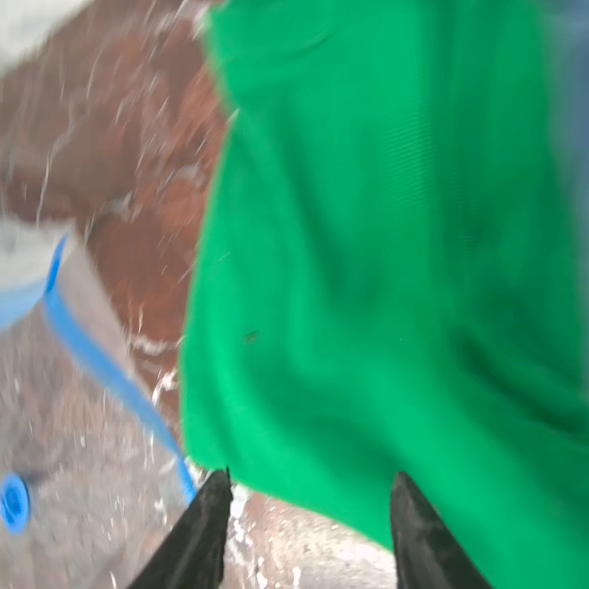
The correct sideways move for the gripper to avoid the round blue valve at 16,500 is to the right.
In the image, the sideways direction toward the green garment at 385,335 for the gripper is right.
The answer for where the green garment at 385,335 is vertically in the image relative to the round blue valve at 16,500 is up.
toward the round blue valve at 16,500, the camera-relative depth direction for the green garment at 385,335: farther
